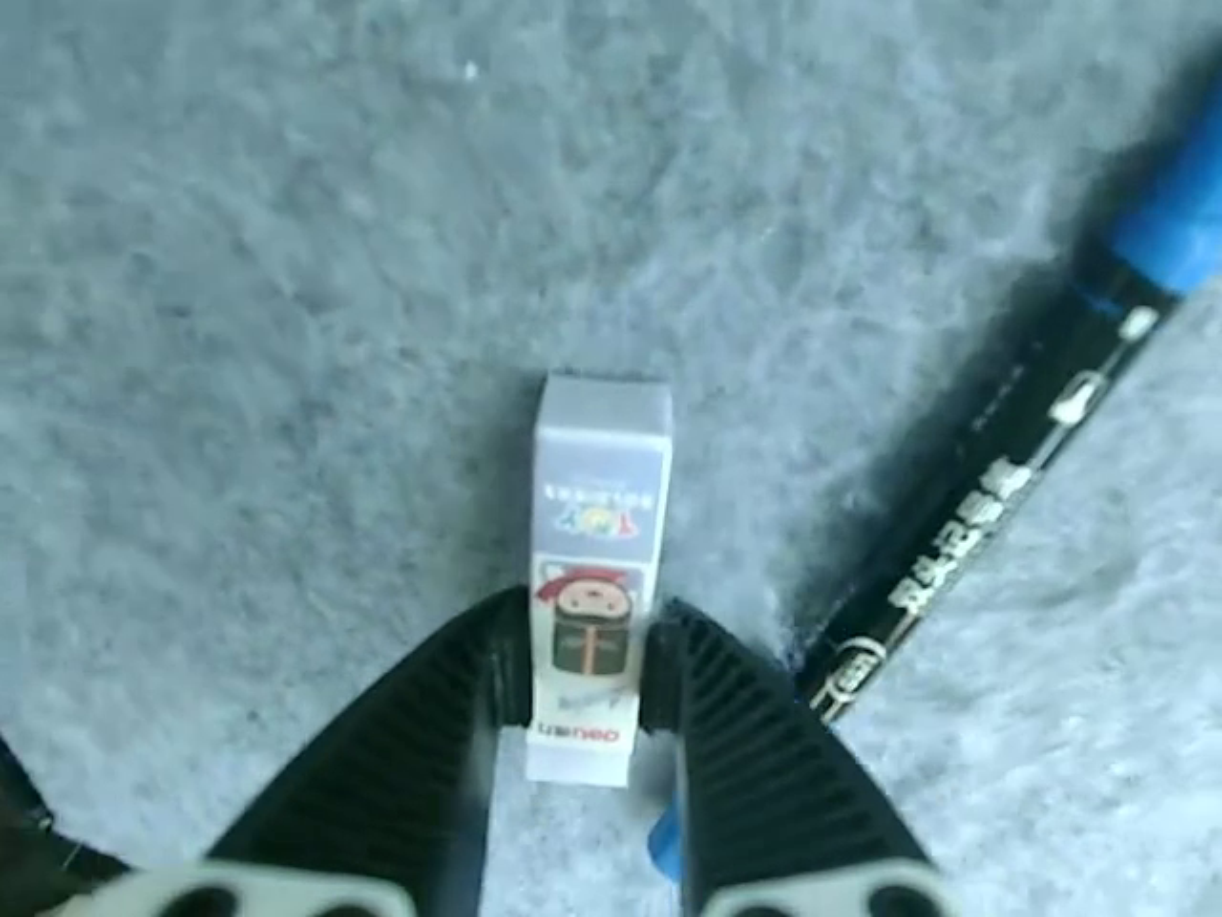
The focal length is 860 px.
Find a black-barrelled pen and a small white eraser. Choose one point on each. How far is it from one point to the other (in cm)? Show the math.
Black-barrelled pen: pixel (974, 526), depth ≈ 10.6 cm
Small white eraser: pixel (602, 488), depth ≈ 9.8 cm
Difference in the image plane ≈ 4.6 cm
Depth difference = 10.6 − 9.8 = 0.8 cm
Distance = √(difference in the image plane² + depth difference²) = √(4.6² + 0.8²) = 4.7 cm
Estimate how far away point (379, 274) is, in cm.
10.1
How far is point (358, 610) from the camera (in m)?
0.133
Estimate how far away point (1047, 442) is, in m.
0.098
